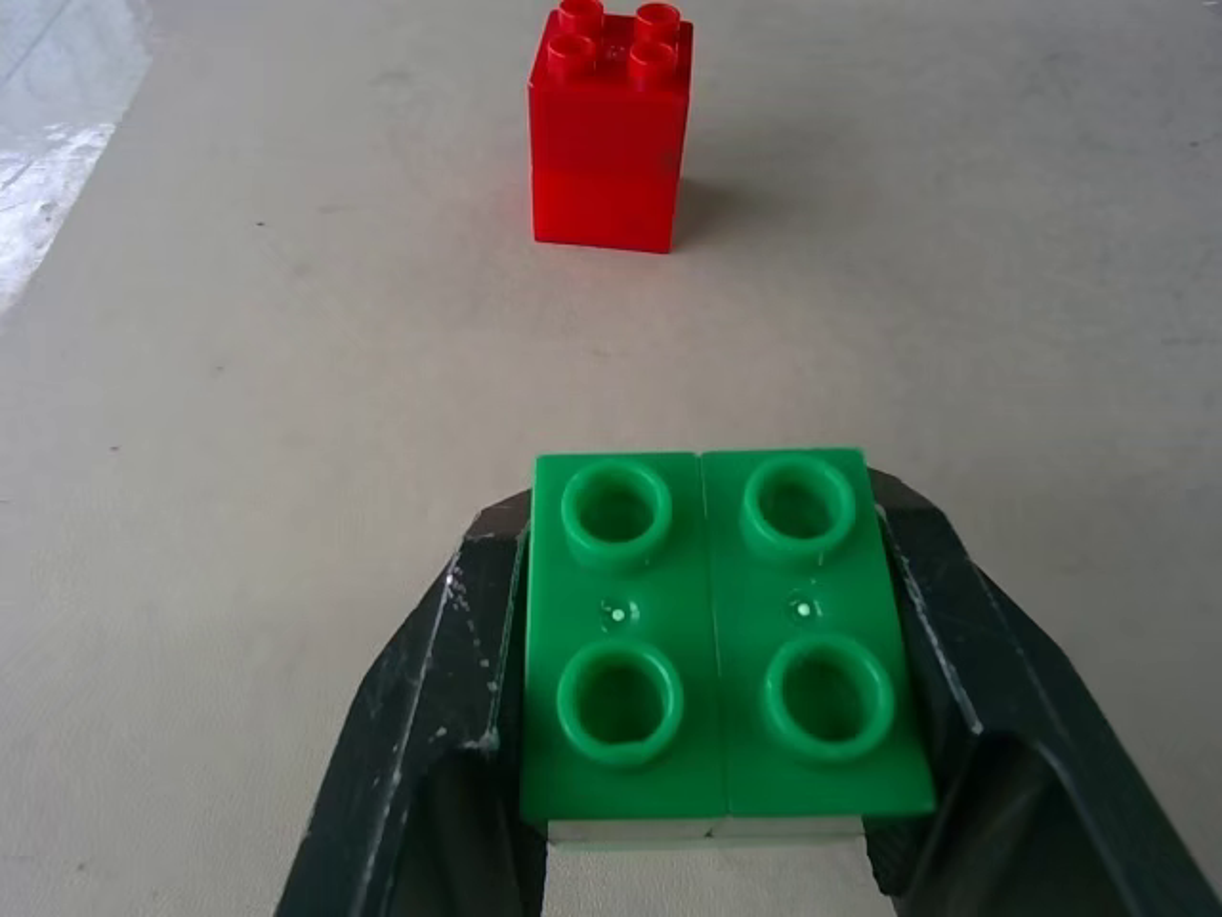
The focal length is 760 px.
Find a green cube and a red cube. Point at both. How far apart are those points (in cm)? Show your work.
Green cube: at (720, 633), depth ≈ 6.7 cm
Red cube: at (613, 125), depth ≈ 14.8 cm
Difference across the image ≈ 8.1 cm
Depth difference = 14.8 − 6.7 = 8.1 cm
Total distance = √(difference across the image² + depth difference²) = √(8.1² + 8.1²) = 11.5 cm
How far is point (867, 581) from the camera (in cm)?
6.9
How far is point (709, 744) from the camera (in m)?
0.06
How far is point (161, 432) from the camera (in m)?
0.13
